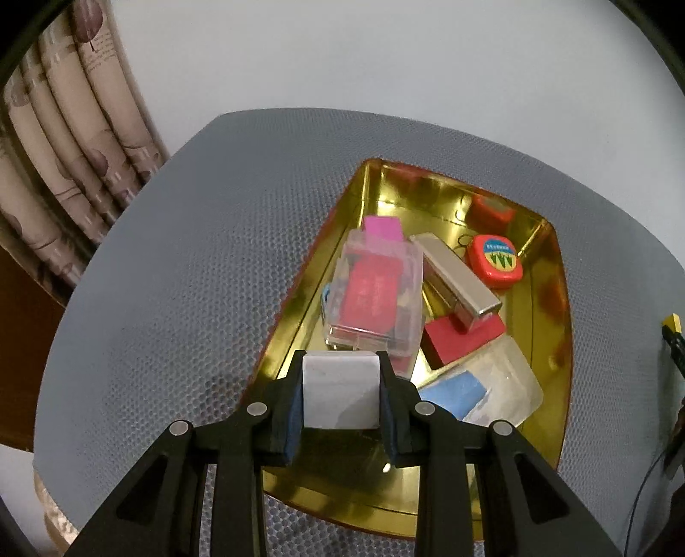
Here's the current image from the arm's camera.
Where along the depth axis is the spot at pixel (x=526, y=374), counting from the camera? 13.5 centimetres
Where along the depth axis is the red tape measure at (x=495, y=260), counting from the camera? 17.7 centimetres
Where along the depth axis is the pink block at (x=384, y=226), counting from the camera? 19.6 centimetres
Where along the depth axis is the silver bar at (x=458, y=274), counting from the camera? 16.0 centimetres
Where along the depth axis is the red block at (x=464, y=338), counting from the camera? 15.1 centimetres
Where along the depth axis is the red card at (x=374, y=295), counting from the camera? 14.8 centimetres
